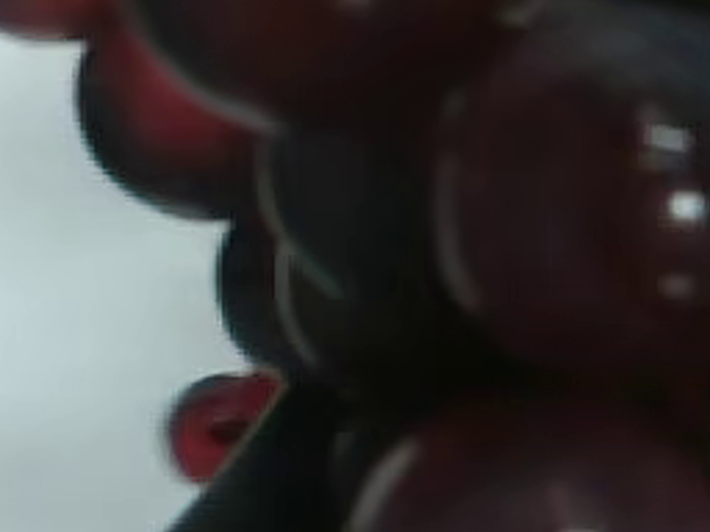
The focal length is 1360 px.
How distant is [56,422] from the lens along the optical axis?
270mm

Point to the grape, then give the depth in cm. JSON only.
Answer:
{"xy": [608, 145], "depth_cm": 7.0}

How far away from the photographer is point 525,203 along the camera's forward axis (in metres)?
0.07

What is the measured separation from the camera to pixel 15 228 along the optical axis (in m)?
0.26

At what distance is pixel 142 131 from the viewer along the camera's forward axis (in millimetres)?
108

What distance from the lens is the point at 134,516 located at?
0.900 ft

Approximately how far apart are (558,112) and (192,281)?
7.81 inches

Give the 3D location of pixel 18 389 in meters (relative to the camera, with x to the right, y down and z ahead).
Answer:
(-0.062, 0.023, 0.269)

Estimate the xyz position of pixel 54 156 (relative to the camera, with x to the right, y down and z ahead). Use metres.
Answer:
(-0.054, -0.020, 0.257)

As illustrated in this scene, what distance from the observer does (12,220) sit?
10.24 inches

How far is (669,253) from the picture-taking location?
0.07 meters

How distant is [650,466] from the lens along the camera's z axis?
74 millimetres
